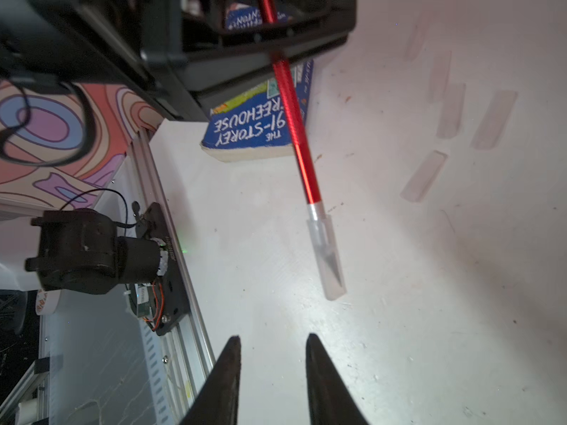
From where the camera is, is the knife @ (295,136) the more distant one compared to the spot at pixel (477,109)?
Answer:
no
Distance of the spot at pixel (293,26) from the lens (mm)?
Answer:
About 109 millimetres.
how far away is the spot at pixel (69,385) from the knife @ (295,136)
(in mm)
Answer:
Around 658 millimetres, point to point.
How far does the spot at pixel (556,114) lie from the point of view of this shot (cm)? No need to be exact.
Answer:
Looks like 17 centimetres.
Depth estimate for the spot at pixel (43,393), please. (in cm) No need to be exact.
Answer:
Looks like 51 centimetres.
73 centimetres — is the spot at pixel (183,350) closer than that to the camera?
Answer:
yes
